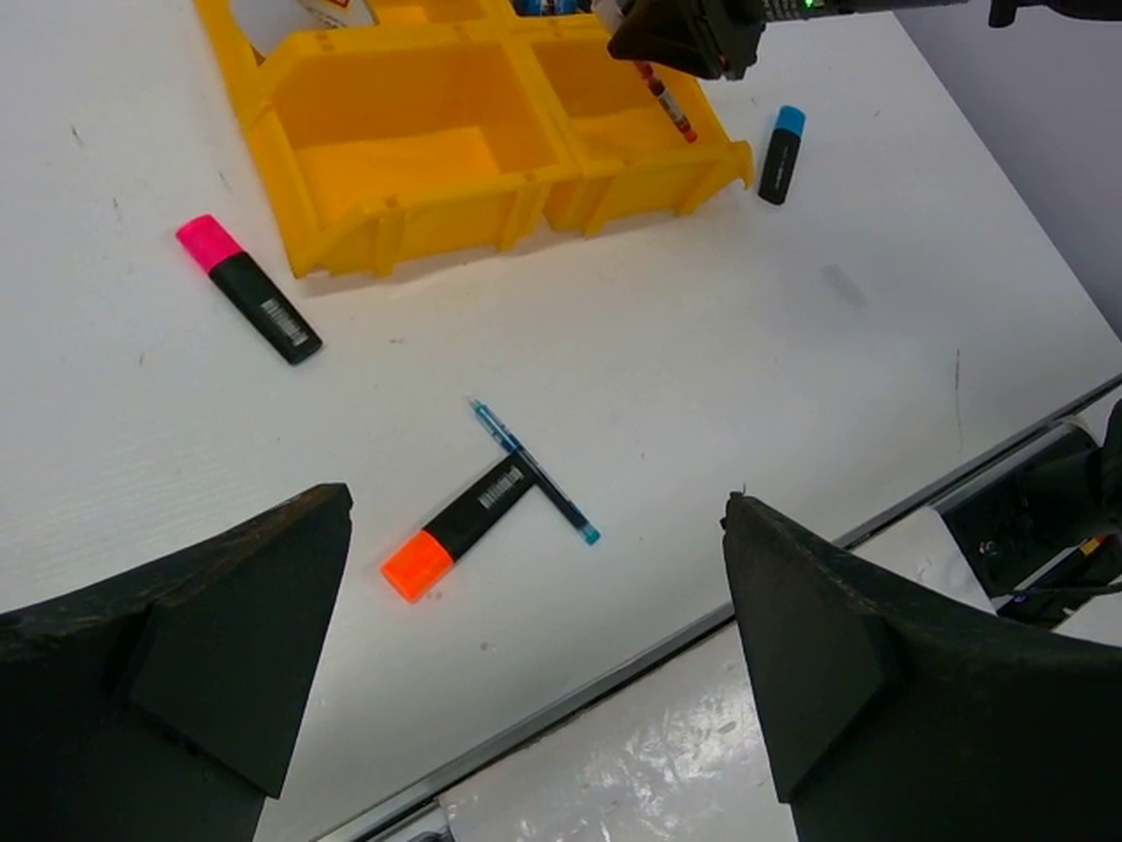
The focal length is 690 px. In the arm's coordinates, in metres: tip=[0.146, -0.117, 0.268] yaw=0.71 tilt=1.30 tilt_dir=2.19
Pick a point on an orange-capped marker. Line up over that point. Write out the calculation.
Orange-capped marker: pixel (461, 525)
Spot straight below the gripper: (399, 632)
Error right in the picture ≈ 0.027 m
Error up in the picture ≈ 0.060 m
Picture right, in the arm's axes = (cos(yaw), sin(yaw)) = (cos(0.71), sin(0.71)) = (0.758, 0.652)
Picture up, in the arm's axes = (-sin(yaw), cos(yaw)) = (-0.652, 0.758)
Move = error right × picture right + error up × picture up = 0.027 × (0.758, 0.652) + 0.060 × (-0.652, 0.758) = (-0.019, 0.063) m
Goal = tip + move = (0.146, -0.117) + (-0.019, 0.063) = (0.127, -0.054) m
Distance to move = √((-0.019)² + 0.063²) = 0.066 m
Lined up to begin with (within 0.02 m)? 0.066 ≥ 0.02, so no
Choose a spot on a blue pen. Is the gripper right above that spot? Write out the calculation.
Blue pen: pixel (554, 497)
Spot straight below the gripper: (399, 632)
Error right in the picture ≈ 0.086 m
Error up in the picture ≈ 0.084 m
Picture right, in the arm's axes = (cos(yaw), sin(yaw)) = (cos(0.71), sin(0.71)) = (0.758, 0.652)
Picture up, in the arm's axes = (-sin(yaw), cos(yaw)) = (-0.652, 0.758)
Move = error right × picture right + error up × picture up = 0.086 × (0.758, 0.652) + 0.084 × (-0.652, 0.758) = (0.010, 0.120) m
Goal = tip + move = (0.146, -0.117) + (0.010, 0.120) = (0.156, 0.003) m
Distance to move = √(0.010² + 0.120²) = 0.120 m
Lined up (within 0.02 m)? 0.120 ≥ 0.02, so no
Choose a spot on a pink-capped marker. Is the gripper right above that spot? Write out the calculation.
Pink-capped marker: pixel (246, 288)
Spot straight below the gripper: (399, 632)
Error right in the picture ≈ -0.110 m
Error up in the picture ≈ 0.188 m
Picture right, in the arm's axes = (cos(yaw), sin(yaw)) = (cos(0.71), sin(0.71)) = (0.758, 0.652)
Picture up, in the arm's axes = (-sin(yaw), cos(yaw)) = (-0.652, 0.758)
Move = error right × picture right + error up × picture up = -0.110 × (0.758, 0.652) + 0.188 × (-0.652, 0.758) = (-0.206, 0.071) m
Goal = tip + move = (0.146, -0.117) + (-0.206, 0.071) = (-0.060, -0.046) m
Distance to move = √((-0.206)² + 0.071²) = 0.218 m
Lined up (within 0.02 m)? 0.218 ≥ 0.02, so no
